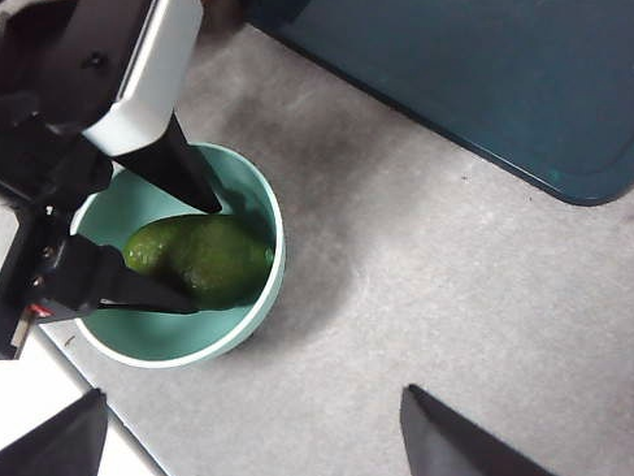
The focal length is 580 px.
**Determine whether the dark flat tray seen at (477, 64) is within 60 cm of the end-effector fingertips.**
Yes.

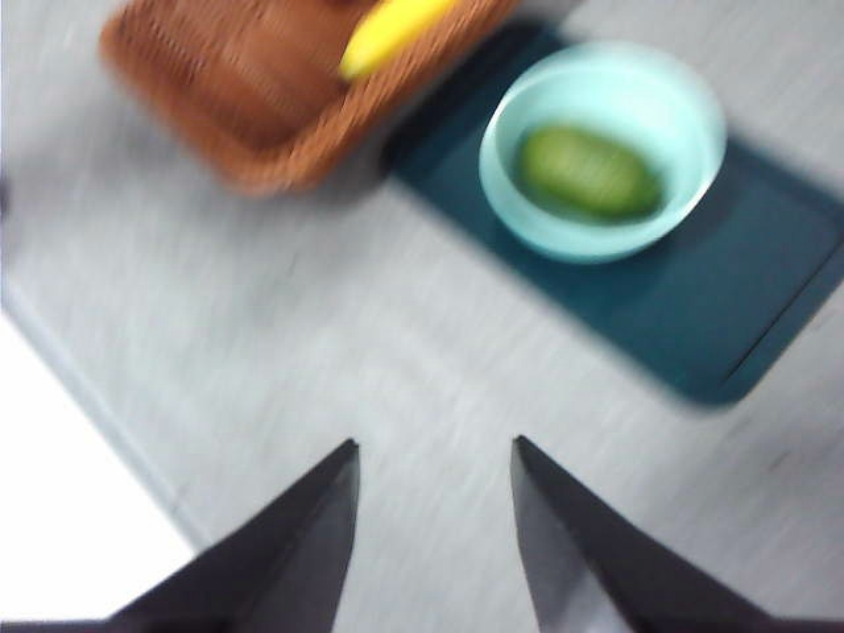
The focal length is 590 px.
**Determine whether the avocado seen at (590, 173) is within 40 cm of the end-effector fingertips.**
Yes.

